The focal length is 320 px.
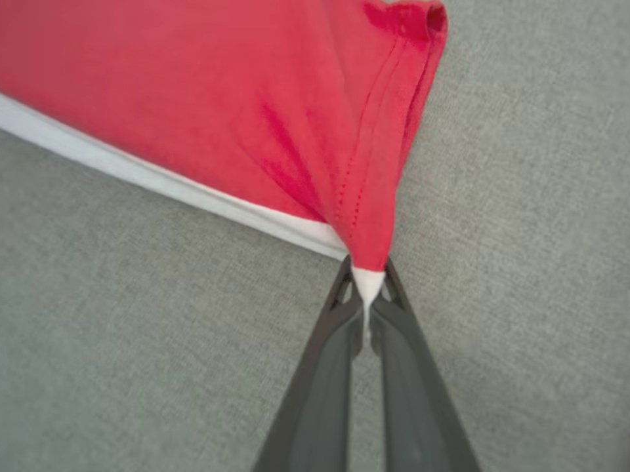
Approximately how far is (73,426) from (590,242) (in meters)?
0.239

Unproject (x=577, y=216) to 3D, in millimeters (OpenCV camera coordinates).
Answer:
(113, -8, 126)

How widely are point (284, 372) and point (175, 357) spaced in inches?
1.88

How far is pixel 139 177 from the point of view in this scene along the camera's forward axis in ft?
0.518

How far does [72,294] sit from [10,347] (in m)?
0.042

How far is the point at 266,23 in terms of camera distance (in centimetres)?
15.8

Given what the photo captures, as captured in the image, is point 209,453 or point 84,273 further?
point 84,273

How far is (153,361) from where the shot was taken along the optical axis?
0.145m

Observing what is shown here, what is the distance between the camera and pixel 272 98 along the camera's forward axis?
148 mm

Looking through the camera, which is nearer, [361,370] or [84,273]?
[361,370]

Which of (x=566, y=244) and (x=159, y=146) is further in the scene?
(x=159, y=146)

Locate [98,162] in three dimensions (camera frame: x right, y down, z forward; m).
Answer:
(-0.102, -0.035, 0.163)

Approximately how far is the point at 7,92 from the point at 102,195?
8.0 centimetres

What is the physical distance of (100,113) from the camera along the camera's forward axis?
6.42 inches

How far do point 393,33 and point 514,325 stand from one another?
0.142 metres

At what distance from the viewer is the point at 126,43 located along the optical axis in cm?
16.9

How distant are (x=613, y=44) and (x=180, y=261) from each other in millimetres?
241

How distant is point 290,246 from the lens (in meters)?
0.143

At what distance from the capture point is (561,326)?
0.118 metres

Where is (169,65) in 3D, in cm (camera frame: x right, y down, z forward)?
(-7.0, -8.3, 16.3)

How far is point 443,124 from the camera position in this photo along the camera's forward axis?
14.4 cm
